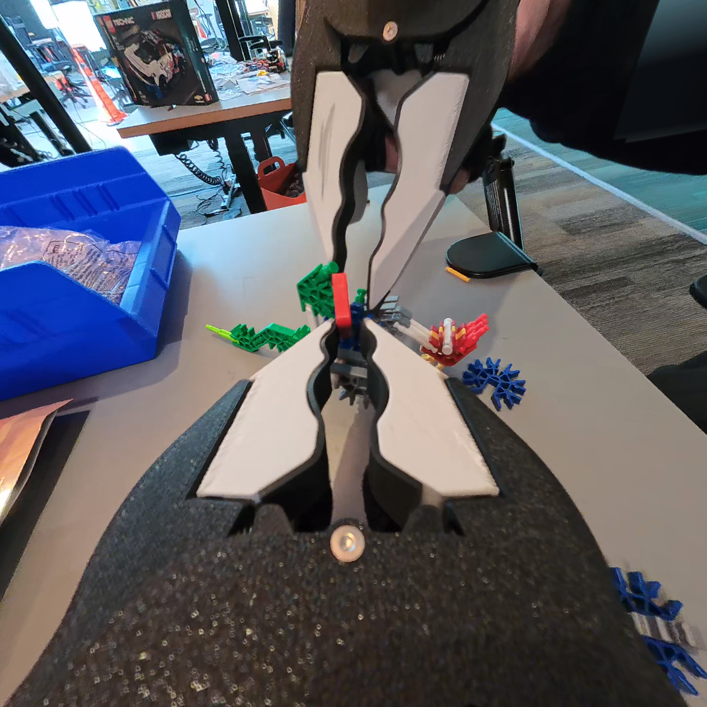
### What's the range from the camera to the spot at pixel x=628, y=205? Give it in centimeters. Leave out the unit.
157.6

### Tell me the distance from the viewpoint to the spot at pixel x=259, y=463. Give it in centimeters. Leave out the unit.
6.9

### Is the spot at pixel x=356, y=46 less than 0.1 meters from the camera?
No

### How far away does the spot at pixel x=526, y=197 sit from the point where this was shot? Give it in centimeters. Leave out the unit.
174.8

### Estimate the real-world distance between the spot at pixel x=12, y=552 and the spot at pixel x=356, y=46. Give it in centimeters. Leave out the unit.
31.4

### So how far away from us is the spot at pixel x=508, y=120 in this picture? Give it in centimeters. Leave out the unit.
261.2

